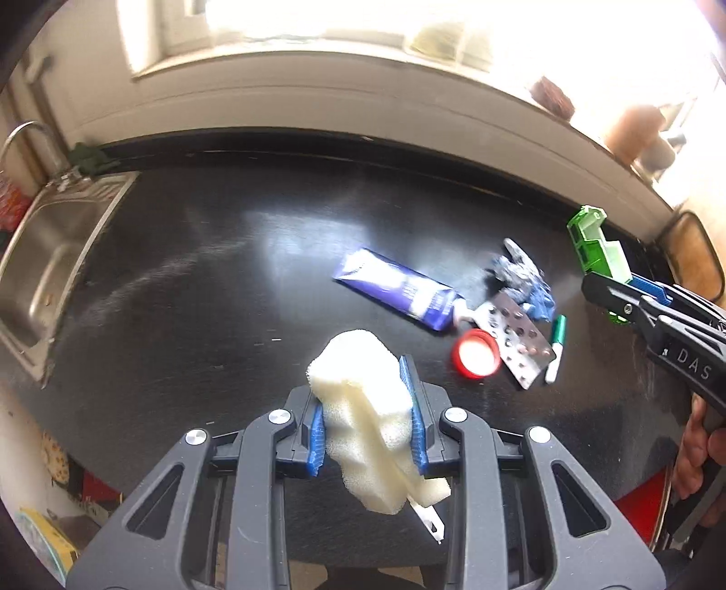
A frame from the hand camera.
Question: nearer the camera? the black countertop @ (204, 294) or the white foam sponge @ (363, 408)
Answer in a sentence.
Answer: The white foam sponge sits closer.

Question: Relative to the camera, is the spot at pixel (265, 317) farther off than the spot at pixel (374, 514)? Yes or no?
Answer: Yes.

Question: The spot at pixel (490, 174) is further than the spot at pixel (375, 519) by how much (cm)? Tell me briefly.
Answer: Approximately 17.7 centimeters.

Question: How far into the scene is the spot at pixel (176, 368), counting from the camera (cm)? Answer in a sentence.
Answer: I'd estimate 23.0 centimeters.

